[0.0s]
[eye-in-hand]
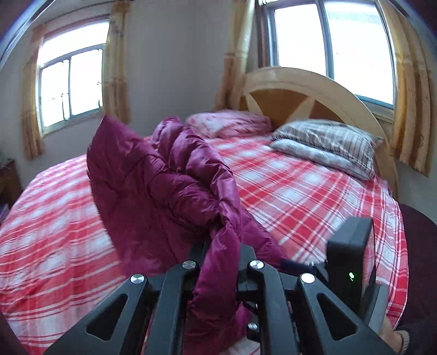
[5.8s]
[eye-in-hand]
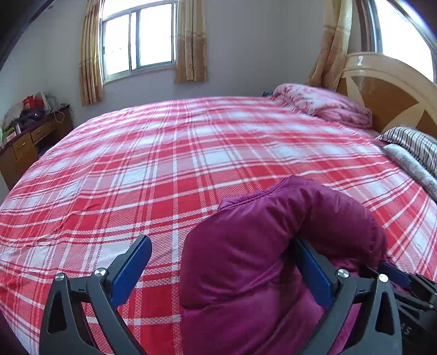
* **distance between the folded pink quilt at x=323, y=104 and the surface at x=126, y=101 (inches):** 78.2
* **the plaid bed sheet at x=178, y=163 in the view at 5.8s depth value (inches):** 12.1
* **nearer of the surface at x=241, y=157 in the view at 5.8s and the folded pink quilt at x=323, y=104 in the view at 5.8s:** surface at x=241, y=157 in the view at 5.8s
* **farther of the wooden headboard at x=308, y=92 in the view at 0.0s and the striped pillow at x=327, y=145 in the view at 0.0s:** wooden headboard
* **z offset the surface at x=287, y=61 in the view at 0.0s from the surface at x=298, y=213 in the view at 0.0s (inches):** 26.2
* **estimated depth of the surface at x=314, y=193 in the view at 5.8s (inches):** 3.9
